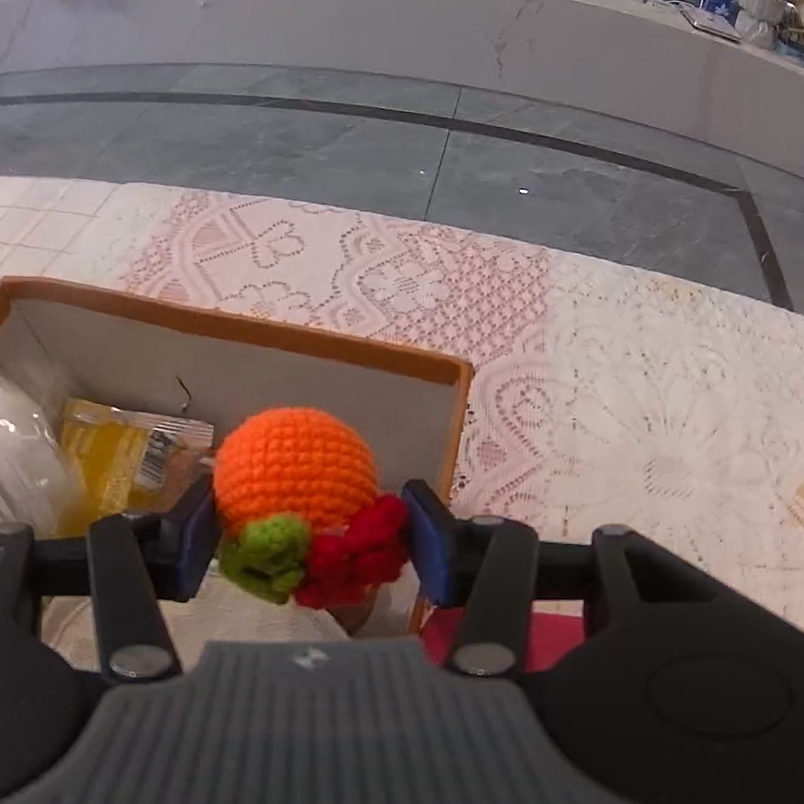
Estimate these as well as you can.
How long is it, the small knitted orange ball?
About 3.3 centimetres.

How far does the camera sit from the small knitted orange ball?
About 11.5 centimetres.

